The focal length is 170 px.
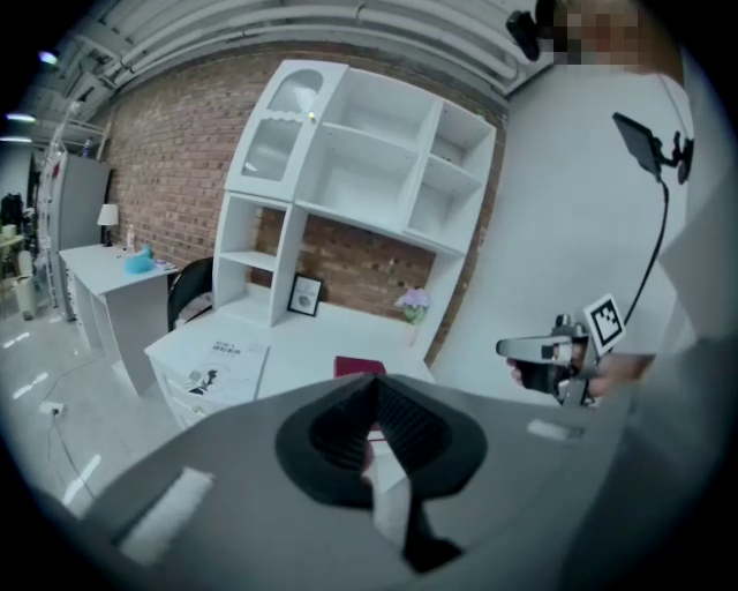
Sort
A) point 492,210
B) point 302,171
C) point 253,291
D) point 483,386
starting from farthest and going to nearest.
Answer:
point 492,210, point 253,291, point 483,386, point 302,171

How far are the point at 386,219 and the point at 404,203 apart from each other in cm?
22.4

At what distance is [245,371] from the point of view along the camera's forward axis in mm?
408

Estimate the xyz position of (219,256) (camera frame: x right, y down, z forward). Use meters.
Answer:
(-0.620, -0.135, 0.569)

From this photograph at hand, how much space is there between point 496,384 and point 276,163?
1.330 m

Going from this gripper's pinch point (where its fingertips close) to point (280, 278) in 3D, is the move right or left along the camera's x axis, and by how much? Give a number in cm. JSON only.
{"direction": "left", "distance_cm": 38.2}

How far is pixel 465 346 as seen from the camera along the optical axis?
94.9 cm

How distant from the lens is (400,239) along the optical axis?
81.3 cm

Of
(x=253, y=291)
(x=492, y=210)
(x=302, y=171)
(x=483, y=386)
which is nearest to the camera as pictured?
(x=302, y=171)

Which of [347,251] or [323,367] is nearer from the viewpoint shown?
[323,367]

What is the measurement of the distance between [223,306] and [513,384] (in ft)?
4.413

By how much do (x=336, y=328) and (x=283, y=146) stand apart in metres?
0.826

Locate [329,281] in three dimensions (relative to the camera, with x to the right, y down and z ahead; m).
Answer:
(-0.237, -0.050, 0.951)

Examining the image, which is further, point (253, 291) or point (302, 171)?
point (253, 291)

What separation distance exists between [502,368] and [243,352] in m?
1.064

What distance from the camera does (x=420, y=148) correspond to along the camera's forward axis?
558mm

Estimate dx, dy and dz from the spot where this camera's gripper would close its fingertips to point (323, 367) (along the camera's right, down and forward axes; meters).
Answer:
(-0.174, 0.215, 0.449)

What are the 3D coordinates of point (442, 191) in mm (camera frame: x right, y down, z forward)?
(372, -523, 809)

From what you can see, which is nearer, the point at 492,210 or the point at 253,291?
the point at 253,291

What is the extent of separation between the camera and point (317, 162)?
24.95 inches

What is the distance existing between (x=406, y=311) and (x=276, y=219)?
847 millimetres

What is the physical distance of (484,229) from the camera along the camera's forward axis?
0.979 metres

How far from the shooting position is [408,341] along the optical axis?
87.3cm

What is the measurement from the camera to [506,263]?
2.591ft

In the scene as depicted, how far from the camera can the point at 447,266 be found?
0.779 meters

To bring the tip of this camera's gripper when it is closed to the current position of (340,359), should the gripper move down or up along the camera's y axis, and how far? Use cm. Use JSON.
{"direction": "down", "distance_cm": 18.1}

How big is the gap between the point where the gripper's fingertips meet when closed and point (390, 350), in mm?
746
